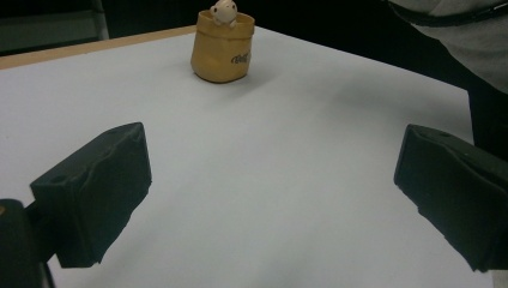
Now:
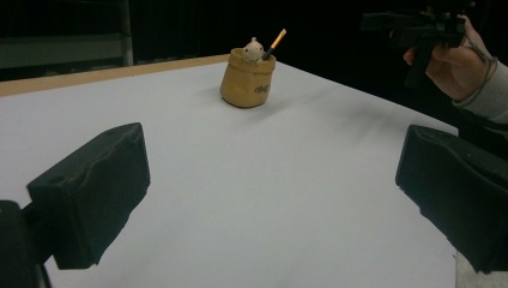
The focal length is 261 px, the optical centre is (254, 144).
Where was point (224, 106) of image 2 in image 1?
[198, 82]
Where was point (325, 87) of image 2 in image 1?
[315, 54]
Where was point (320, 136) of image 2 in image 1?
[311, 111]
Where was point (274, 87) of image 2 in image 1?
[256, 56]
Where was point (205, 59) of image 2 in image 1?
[178, 30]
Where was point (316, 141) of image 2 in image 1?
[307, 117]
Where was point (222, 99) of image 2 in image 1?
[194, 74]
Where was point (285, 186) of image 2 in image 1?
[269, 177]
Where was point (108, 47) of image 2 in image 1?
[79, 26]
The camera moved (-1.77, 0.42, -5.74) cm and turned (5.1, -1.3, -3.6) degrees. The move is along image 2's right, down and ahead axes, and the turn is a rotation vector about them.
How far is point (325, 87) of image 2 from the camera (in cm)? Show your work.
Same point in image 1: (315, 54)
Lens distortion: small
Corrected for the turn = (315, 54) rotated by (-5.1, 1.3, 3.6) degrees = (324, 83)
Disparity in y = 83 − 87 = -4 px, too small to triangulate
Depth ≈ 61.5 cm
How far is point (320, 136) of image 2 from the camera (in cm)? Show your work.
Same point in image 1: (311, 111)
Lens distortion: small
Corrected for the turn = (311, 111) rotated by (-5.1, 1.3, 3.6) degrees = (318, 138)
Disparity in x = 318 − 320 = -2 px, too small to triangulate
Depth ≈ 39.3 cm
